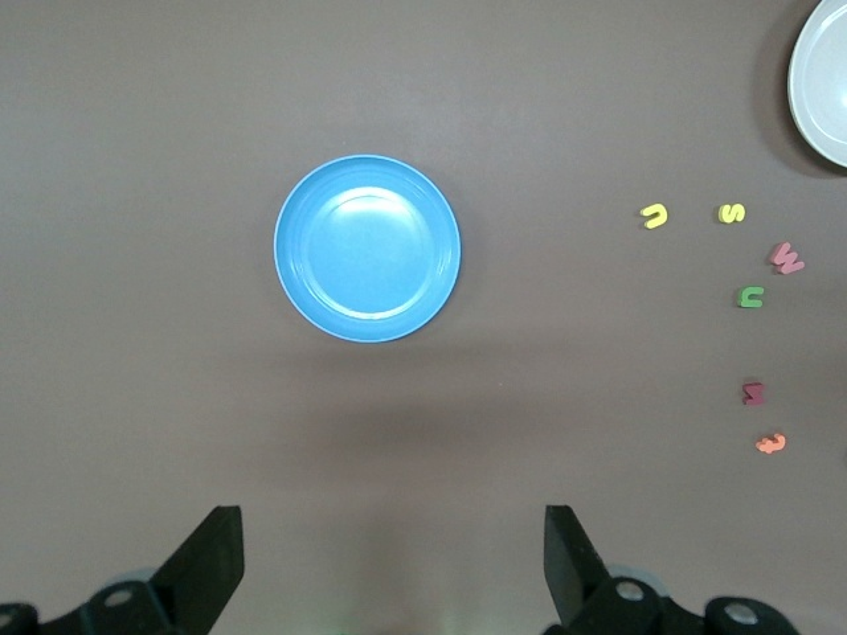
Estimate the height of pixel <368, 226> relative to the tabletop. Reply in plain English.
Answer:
Its height is 0mm.
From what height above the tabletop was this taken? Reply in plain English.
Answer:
The camera is at 572mm.
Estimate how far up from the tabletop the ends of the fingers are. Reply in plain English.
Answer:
The tips are 422mm up.
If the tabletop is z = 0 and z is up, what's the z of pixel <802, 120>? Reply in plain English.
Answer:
Its height is 18mm.
